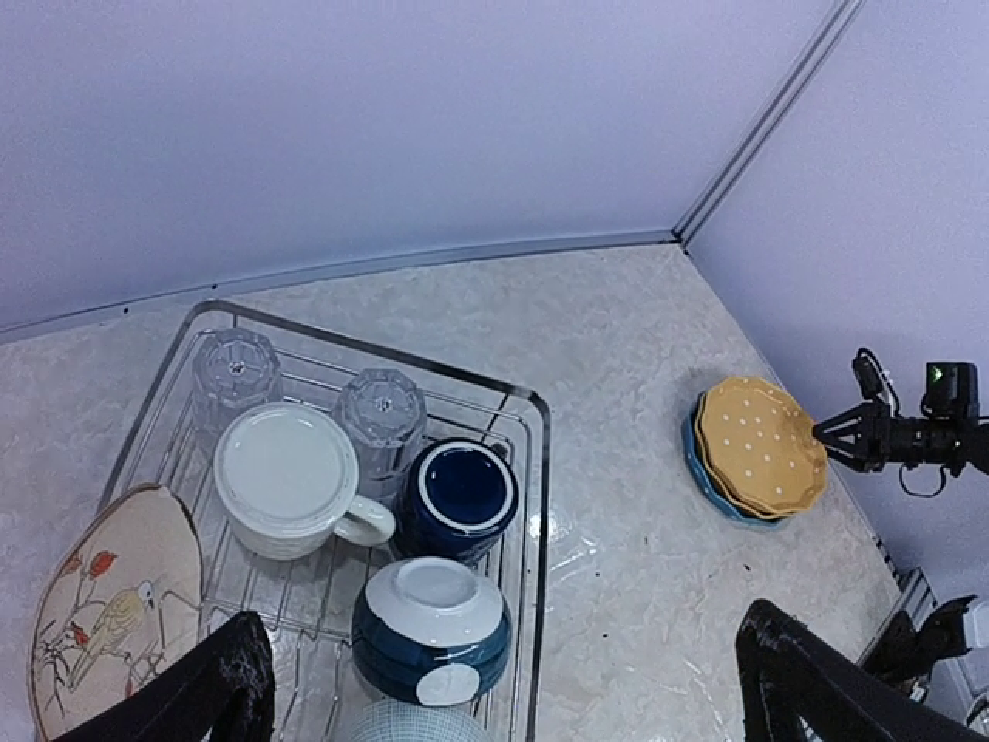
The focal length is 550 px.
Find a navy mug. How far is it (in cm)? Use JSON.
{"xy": [455, 506], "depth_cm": 37.3}
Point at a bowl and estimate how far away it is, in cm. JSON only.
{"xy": [430, 629], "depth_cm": 30.4}
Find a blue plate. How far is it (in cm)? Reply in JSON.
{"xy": [708, 490], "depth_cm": 59.3}
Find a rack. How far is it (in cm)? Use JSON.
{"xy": [303, 599], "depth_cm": 39.7}
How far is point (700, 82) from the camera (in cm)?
62.7
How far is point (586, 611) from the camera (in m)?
0.47
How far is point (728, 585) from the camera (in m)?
0.54
